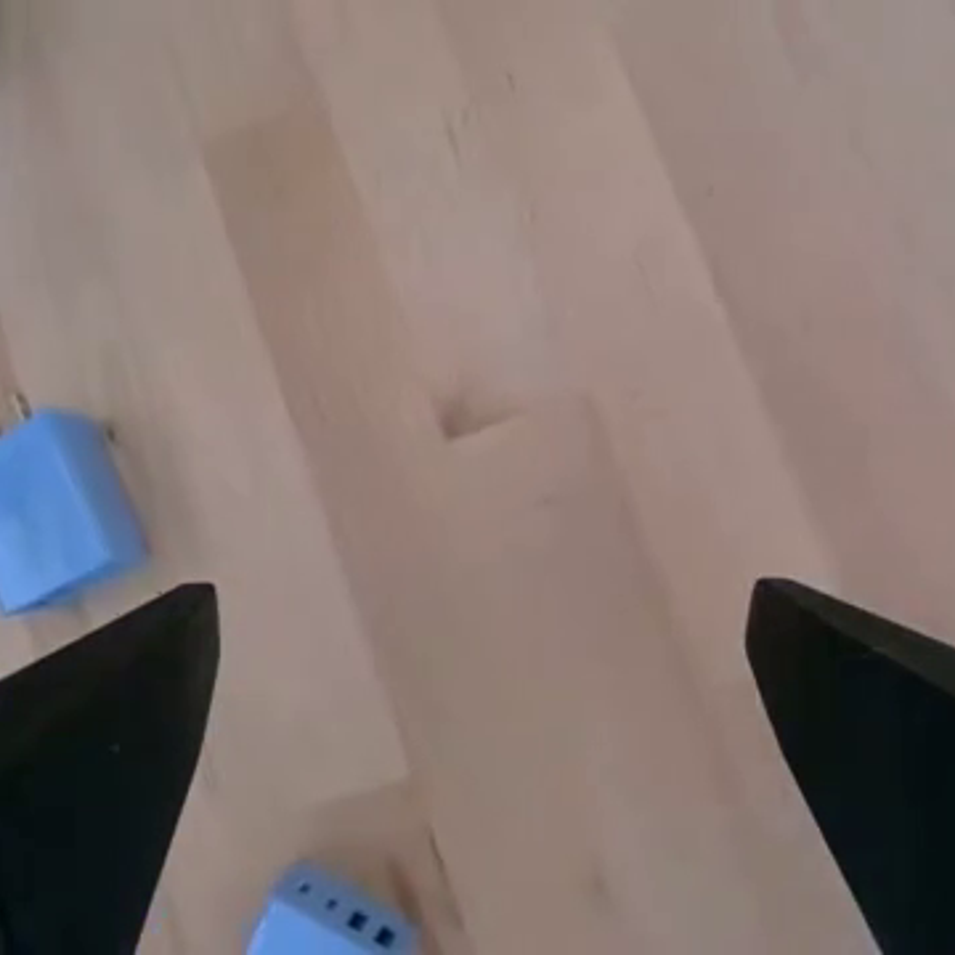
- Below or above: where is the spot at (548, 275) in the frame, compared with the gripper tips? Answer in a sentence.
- The spot at (548, 275) appears above the gripper tips in the frame.
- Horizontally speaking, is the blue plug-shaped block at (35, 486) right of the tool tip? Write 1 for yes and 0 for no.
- 0
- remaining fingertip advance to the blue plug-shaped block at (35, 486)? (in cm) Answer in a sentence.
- The fingertips would draw even with the blue plug-shaped block at (35, 486) after a forward move of 16.3 cm.
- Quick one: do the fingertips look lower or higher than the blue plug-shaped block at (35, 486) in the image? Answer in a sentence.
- The fingertips are lower in the image.
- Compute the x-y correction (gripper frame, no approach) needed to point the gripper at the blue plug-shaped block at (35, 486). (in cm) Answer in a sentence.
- Aligning the claw with the blue plug-shaped block at (35, 486) in the end effector's frame takes 13.3 cm left and 4.6 cm down.
